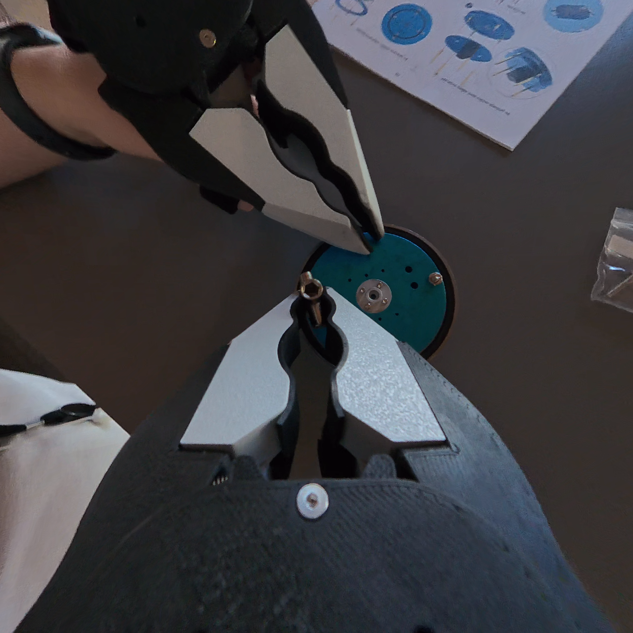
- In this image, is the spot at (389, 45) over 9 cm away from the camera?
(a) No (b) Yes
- b
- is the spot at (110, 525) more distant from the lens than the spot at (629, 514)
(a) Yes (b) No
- b
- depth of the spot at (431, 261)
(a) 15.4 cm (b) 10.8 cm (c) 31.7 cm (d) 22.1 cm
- a
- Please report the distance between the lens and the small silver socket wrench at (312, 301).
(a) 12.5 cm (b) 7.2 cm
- a
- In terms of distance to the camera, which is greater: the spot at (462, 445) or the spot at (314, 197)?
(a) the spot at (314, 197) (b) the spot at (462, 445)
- a
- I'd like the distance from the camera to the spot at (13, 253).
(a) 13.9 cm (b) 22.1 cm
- b
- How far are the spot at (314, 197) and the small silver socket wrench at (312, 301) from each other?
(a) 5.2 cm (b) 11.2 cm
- a
